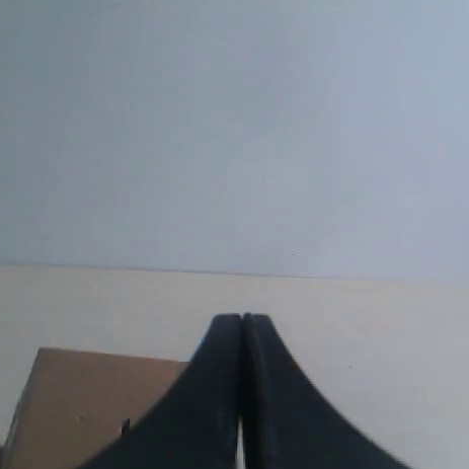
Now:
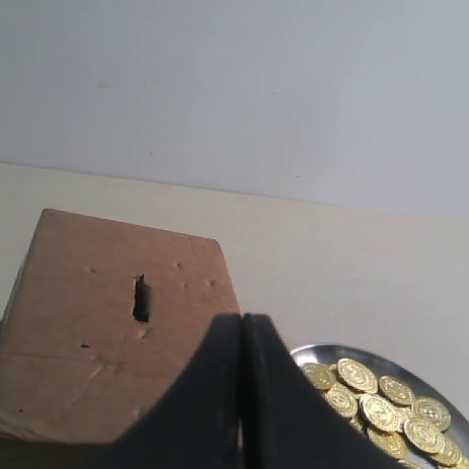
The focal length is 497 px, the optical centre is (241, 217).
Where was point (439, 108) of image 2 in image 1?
[425, 186]
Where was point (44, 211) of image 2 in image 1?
[39, 350]
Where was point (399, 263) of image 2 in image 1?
[392, 343]
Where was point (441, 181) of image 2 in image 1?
[433, 251]
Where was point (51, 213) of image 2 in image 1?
[46, 352]
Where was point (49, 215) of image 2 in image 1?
[44, 355]
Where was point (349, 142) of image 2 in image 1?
[340, 221]
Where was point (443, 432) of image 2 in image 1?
out of view
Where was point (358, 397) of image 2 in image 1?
out of view
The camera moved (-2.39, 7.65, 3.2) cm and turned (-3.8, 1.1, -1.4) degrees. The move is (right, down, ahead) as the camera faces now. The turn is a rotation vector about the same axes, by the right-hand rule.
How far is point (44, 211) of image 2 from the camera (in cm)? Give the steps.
Same point in image 1: (39, 350)
Lens distortion: small
Without the rotation = (39, 350) rotated by (3.8, -1.1, 1.4) degrees = (28, 311)
Shift in y = 311 - 211 = 100 px
Pixels from centre = 311 - 217 = 94 px
Depth = (focal length * move down - pixels from centre * move ahead) / shift = (497 * 7.65 - 94 * 3.2) / 100 = (3802.05 - 300.8) / 100 = 3501.25 / 100 = 35.0 cm
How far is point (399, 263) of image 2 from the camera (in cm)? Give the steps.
Same point in image 1: (392, 343)
Lens distortion: small
Without the rotation = (392, 343) rotated by (3.8, -1.1, 1.4) degrees = (377, 311)
Shift in y = 311 - 263 = 48 px
Pixels from centre = 311 - 217 = 94 px
Depth = (focal length * move down - pixels from centre * move ahead) / shift = (497 * 7.65 - 94 * 3.2) / 48 = (3802.05 - 300.8) / 48 = 3501.25 / 48 = 72.9 cm
